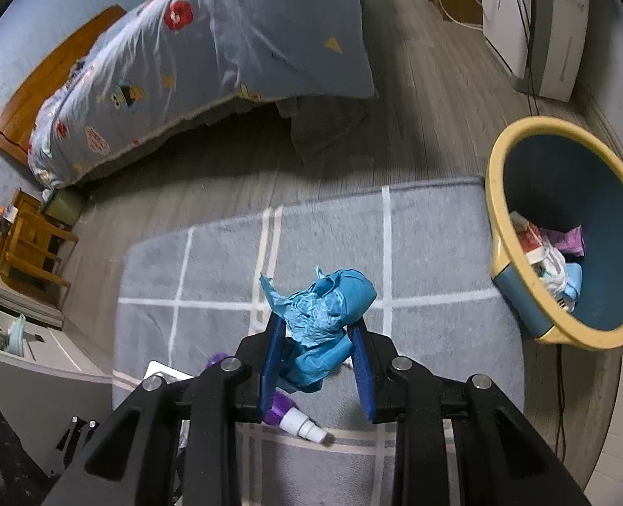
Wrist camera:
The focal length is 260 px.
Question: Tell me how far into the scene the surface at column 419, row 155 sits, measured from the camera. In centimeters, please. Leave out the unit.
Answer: 52.4

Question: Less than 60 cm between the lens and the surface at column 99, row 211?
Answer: no

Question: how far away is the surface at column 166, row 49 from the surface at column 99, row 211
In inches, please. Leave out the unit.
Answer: 39.0

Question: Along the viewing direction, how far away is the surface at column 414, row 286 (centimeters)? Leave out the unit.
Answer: 21.2

